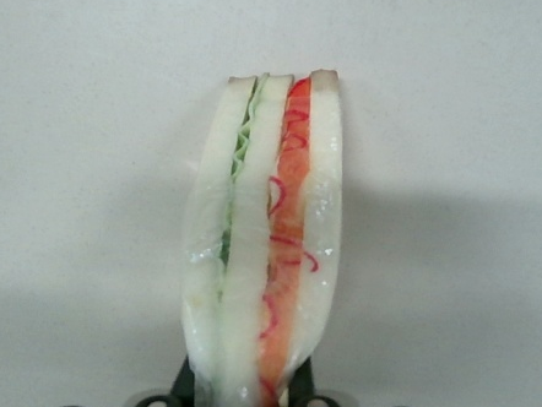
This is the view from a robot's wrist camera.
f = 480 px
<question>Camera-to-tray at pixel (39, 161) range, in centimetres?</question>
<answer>The depth is 21.3 centimetres.</answer>
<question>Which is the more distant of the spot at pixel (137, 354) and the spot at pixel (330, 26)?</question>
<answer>The spot at pixel (137, 354) is deeper.</answer>
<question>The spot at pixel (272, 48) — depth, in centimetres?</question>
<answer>20.1 centimetres or so.</answer>
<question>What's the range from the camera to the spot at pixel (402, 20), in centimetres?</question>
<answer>Estimated at 19.7 centimetres.</answer>
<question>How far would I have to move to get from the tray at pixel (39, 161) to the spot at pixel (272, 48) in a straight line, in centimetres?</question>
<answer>11.3 centimetres or so.</answer>
